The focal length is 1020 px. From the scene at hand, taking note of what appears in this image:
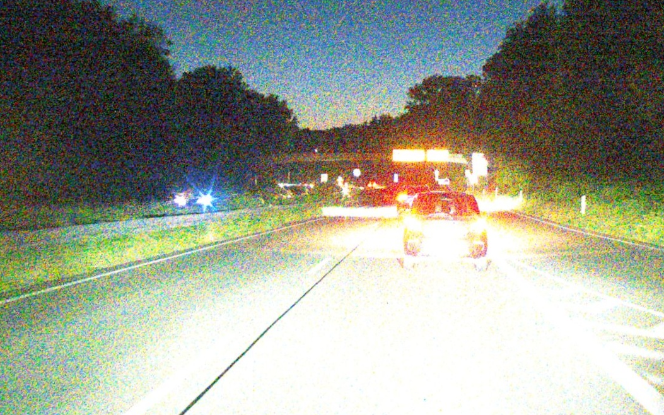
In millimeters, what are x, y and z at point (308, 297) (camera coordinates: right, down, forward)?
(-325, 1201, 14437)

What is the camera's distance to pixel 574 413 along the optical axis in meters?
7.07

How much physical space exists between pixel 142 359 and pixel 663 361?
4.76 metres

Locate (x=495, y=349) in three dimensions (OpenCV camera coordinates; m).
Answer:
(1.59, 1.32, 9.84)

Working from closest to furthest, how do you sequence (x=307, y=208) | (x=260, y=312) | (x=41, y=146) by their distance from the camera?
1. (x=260, y=312)
2. (x=307, y=208)
3. (x=41, y=146)

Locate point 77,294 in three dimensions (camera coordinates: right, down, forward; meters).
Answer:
(-3.60, 1.18, 14.92)

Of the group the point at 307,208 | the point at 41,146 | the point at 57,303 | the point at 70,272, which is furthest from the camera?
the point at 41,146

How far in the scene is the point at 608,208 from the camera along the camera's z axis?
3788cm

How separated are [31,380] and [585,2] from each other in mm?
40047

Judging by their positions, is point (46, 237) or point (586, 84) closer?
point (46, 237)

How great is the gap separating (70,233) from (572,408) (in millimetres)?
13650

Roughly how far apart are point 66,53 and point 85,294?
2347 inches

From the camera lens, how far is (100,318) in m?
12.3

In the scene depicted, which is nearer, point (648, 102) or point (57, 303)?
point (57, 303)

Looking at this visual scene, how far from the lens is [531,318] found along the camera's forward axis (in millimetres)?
12358

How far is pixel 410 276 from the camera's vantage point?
1816 centimetres

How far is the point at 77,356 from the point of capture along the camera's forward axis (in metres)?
9.52

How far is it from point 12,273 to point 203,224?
13686 mm

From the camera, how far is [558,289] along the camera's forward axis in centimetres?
1602

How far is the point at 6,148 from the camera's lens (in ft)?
210

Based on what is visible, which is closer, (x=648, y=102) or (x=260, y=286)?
(x=260, y=286)

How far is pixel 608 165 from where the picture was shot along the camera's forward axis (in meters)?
51.5

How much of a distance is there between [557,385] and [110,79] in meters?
75.0
